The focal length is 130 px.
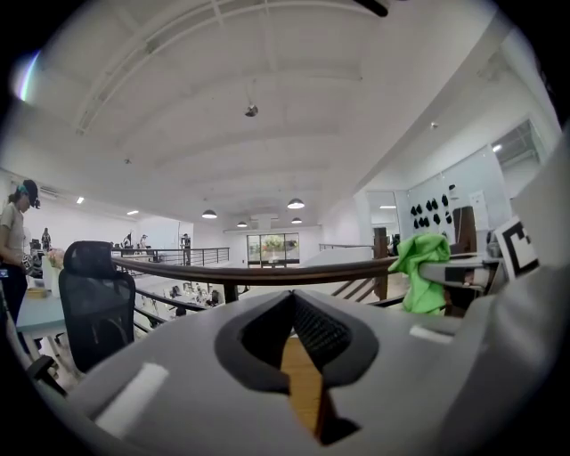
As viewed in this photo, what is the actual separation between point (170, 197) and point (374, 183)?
246.01 inches

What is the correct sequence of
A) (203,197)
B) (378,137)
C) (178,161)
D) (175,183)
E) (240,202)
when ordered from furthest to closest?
(240,202) → (203,197) → (175,183) → (178,161) → (378,137)

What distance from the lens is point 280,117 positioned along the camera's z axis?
219.5cm

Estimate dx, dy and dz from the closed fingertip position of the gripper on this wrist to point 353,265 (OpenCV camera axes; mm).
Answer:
(289, 128, 444)

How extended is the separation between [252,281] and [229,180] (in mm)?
4324

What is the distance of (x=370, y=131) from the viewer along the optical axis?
1.554m

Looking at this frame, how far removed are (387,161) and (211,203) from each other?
19.652ft

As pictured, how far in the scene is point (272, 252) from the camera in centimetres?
604.9

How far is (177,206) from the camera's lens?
3.988 m

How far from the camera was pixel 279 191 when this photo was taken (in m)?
5.059

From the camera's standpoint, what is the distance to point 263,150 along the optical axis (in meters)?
3.078

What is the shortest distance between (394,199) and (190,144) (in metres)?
5.361

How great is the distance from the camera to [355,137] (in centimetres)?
201.8

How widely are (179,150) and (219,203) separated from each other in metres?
3.009

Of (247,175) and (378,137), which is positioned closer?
(378,137)

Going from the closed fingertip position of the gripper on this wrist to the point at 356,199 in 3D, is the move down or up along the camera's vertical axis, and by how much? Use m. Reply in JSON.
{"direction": "up", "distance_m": 0.676}

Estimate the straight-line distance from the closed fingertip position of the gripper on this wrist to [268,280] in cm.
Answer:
49.8

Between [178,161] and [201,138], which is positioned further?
[178,161]

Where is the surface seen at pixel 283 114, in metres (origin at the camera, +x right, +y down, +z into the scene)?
(-0.070, -2.155, 2.138)

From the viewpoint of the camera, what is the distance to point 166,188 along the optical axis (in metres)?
3.458

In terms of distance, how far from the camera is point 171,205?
148.21 inches

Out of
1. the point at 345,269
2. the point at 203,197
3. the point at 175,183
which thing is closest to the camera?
the point at 345,269

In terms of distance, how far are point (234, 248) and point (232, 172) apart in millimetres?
3746

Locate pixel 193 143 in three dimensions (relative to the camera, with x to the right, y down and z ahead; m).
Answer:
(-2.203, -1.936, 2.473)

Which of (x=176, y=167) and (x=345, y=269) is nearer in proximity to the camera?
(x=345, y=269)

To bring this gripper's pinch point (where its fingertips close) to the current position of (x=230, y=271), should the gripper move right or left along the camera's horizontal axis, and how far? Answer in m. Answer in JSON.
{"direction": "left", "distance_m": 0.277}

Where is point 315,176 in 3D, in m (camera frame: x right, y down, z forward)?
(0.955, -1.653, 4.288)
